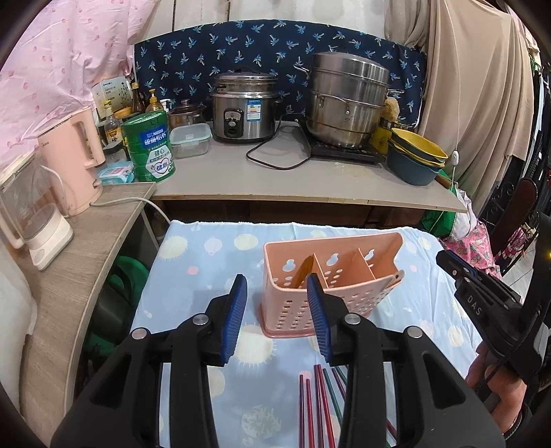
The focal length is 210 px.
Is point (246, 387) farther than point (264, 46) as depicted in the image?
No

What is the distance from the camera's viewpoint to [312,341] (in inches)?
10.89

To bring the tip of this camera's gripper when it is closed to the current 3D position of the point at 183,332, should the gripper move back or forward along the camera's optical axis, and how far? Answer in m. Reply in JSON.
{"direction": "back", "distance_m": 0.063}

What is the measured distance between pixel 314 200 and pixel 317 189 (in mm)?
39

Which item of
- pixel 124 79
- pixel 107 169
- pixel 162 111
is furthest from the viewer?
pixel 124 79

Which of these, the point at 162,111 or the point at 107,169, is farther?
the point at 107,169

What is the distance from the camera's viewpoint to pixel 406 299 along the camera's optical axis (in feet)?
1.09

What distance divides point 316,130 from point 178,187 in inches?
19.19

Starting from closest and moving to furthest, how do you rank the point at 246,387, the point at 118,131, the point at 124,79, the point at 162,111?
the point at 246,387 < the point at 162,111 < the point at 118,131 < the point at 124,79

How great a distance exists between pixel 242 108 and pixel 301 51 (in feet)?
1.43

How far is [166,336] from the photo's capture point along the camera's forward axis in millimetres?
69

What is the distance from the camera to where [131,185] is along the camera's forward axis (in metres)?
0.47

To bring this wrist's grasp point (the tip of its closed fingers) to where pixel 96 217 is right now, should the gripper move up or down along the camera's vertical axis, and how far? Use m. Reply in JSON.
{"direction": "up", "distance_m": 0.048}

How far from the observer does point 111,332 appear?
0.38m

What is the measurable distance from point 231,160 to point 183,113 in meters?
0.38

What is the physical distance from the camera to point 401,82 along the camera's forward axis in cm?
71.8

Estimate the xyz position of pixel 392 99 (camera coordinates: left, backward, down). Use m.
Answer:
(-0.473, -0.660, -0.505)

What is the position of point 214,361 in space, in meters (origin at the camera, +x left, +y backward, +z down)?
(0.023, -0.064, 0.051)

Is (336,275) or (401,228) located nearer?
(336,275)

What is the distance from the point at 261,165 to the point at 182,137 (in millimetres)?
291

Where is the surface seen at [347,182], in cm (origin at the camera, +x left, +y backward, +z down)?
(-21.1, -59.1, -12.1)

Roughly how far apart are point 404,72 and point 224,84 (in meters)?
0.83

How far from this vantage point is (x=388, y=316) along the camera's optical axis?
309mm

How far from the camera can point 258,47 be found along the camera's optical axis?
2.250 ft

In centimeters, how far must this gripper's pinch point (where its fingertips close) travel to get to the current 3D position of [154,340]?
8.2

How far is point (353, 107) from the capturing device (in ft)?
1.81

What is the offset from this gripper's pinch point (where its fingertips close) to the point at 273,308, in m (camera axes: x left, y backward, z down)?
(0.002, -0.087, 0.058)
